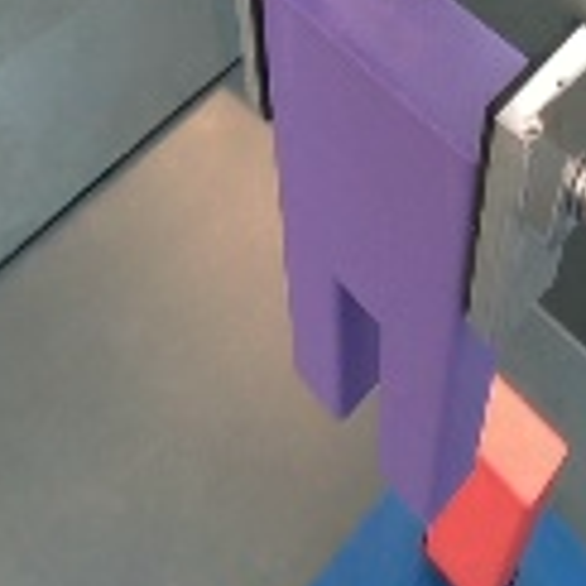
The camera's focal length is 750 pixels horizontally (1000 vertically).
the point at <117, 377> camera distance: 0.481 metres.
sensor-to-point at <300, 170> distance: 0.155 metres.
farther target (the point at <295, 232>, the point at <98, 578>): The point at <98, 578>.
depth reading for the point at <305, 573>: 0.419 metres.
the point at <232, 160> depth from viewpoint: 0.558 metres.
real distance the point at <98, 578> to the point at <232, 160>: 0.243 metres.
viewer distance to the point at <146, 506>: 0.441 metres.
